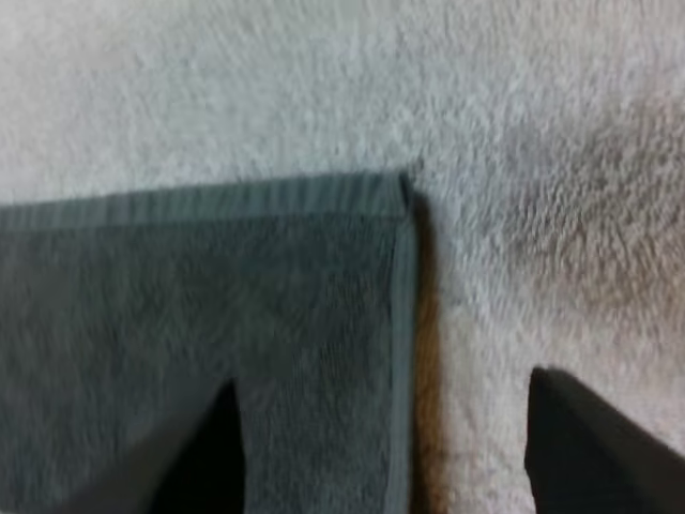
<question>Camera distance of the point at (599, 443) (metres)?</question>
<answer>0.089</answer>
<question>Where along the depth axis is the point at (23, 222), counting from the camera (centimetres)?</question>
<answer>34.2</answer>
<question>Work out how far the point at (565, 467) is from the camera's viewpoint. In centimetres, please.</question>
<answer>10.1</answer>
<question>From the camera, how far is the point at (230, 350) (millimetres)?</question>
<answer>269</answer>
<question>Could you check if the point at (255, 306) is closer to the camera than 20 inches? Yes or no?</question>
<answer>yes</answer>
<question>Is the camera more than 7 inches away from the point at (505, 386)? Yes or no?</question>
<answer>yes</answer>
